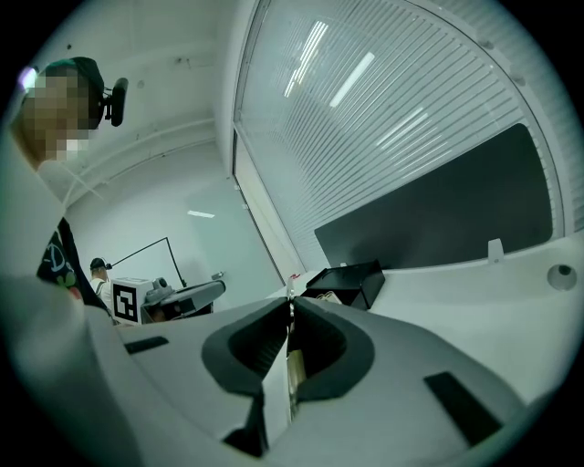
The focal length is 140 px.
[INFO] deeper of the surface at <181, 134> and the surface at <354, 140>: The surface at <181, 134>
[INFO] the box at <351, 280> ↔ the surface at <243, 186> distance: 196.5 centimeters
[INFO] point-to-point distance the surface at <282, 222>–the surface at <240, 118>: 109.7 centimeters
